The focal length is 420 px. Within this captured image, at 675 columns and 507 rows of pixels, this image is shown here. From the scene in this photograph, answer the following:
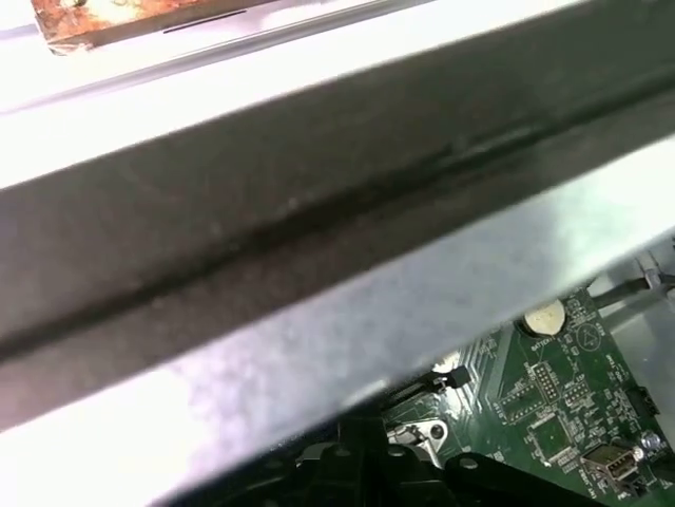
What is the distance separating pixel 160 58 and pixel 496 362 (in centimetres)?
21.7

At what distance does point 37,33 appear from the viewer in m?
0.20

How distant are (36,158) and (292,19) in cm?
14.6

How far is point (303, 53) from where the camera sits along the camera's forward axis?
0.22 m

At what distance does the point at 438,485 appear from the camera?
9.1cm

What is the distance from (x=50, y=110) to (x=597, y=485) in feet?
0.98

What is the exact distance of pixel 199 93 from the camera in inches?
8.11

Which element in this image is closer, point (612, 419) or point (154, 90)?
point (612, 419)

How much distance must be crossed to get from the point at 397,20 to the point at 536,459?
23.2 cm

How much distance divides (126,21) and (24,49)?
5.0cm

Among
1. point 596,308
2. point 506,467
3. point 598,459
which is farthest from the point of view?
point 596,308

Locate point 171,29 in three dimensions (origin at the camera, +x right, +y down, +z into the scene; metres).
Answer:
(-0.084, -0.118, 0.213)

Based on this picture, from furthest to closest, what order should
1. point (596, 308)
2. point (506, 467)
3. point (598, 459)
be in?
point (596, 308) → point (598, 459) → point (506, 467)

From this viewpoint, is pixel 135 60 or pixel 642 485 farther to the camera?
pixel 135 60

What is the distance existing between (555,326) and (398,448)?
0.11 meters

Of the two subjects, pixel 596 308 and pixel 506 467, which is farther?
pixel 596 308

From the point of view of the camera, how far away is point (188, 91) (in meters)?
0.21

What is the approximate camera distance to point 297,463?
0.355 ft

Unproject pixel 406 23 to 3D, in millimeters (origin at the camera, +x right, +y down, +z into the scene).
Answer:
(40, -132, 234)

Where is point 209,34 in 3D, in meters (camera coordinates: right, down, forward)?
(-0.066, -0.116, 0.216)

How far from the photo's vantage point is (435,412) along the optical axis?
17.2cm

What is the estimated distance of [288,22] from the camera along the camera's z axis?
0.23 metres

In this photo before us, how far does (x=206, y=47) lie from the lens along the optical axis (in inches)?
8.44
